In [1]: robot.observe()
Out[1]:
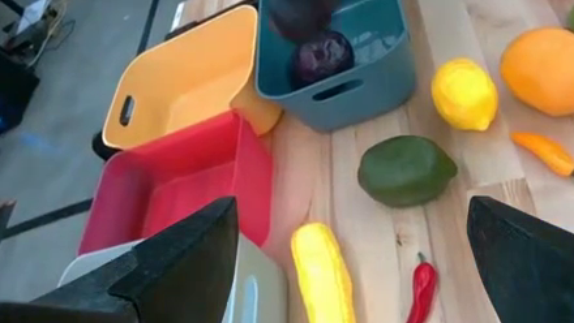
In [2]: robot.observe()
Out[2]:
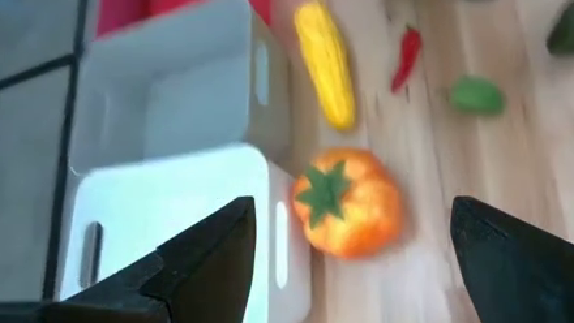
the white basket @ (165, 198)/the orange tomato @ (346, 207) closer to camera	the orange tomato
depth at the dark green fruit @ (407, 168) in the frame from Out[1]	0.318 m
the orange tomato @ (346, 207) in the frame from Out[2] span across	0.070 m
